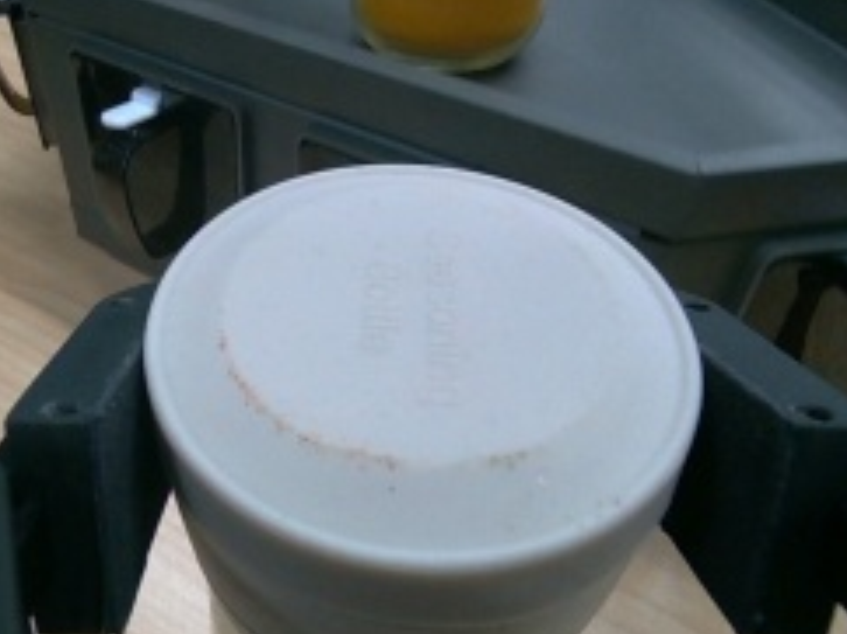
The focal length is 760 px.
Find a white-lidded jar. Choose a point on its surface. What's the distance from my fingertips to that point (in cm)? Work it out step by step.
Where the fingertips would meet: pixel (392, 336), depth ≈ 11.2 cm
White-lidded jar: pixel (421, 352), depth ≈ 7.6 cm
Forward = object depth - fingertip depth = 7.6 - 11.2 = -3.6 cm
Right of the fingertips ≈ 0.0 cm
Down from the fingertips ≈ 0.0 cm
Total distance = √(forward² + right² + down²) = √((-3.6)² + 0.0² + 0.0²) = 3.6 cm
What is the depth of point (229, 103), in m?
0.247
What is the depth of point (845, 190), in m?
0.185
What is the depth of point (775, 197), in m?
0.182
